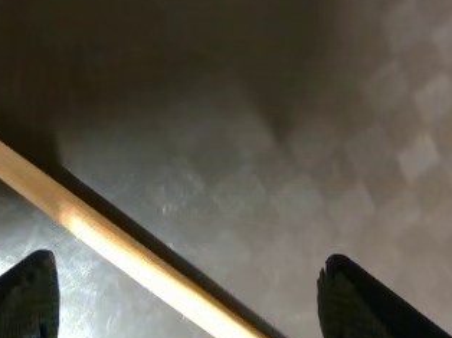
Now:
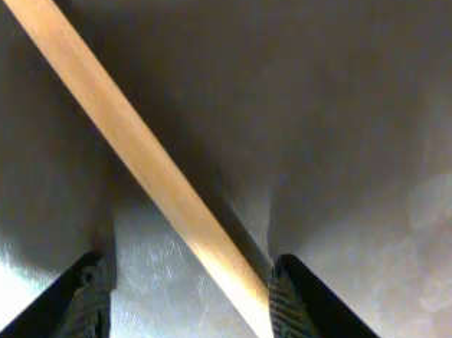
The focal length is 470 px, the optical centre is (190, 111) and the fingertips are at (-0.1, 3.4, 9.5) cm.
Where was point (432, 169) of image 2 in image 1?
[344, 183]
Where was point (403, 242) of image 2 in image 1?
[339, 245]
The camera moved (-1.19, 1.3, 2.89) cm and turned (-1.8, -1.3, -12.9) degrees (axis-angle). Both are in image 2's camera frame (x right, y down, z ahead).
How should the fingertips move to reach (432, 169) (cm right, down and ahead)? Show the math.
Same point in image 1: (344, 183)
Lens distortion: small
Without the rotation = (344, 183) rotated by (1.8, 1.3, 12.9) degrees = (337, 202)
Shift in x = 337 - 432 = -95 px
Pixels from centre = 337 - 190 = 147 px
Depth = (focal length * move right - pixels from centre * move ahead) / shift = (470 * (-1.19) - 147 * 2.89) / (-95) = (-559.3 - 424.83) / (-95) = -984.13 / (-95) = 10.4 cm
Right of the camera = (x - centre x) * depth / focal length = (432 - 190) * 10.4 / 470 = 5.4 cm
Down from the camera = (y - centre y) * depth / focal length = (169 - 111) * 10.4 / 470 = 1.3 cm
Offset = (right, down, depth) - fingertips = (5.4, 1.3, 10.4) - (-0.1, 3.4, 9.5) = (5.5, -2.1, 0.9) cm
Is that point where the fingertips would close? no
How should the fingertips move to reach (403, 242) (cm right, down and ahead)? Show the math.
Same point in image 1: (339, 245)
Lens distortion: small
Without the rotation = (339, 245) rotated by (1.8, 1.3, 12.9) degrees = (317, 261)
Shift in x = 317 - 403 = -86 px
Pixels from centre = 317 - 190 = 127 px
Depth = (focal length * move right - pixels from centre * move ahead) / shift = (470 * (-1.19) - 127 * 2.89) / (-86) = (-559.3 - 367.03) / (-86) = -926.33 / (-86) = 10.8 cm
Right of the camera = (x - centre x) * depth / focal length = (403 - 190) * 10.8 / 470 = 4.9 cm
Down from the camera = (y - centre y) * depth / focal length = (242 - 111) * 10.8 / 470 = 3.0 cm
Offset = (right, down, depth) - fingertips = (4.9, 3.0, 10.8) - (-0.1, 3.4, 9.5) = (5.0, -0.4, 1.3) cm
Is that point where the fingertips would close? no
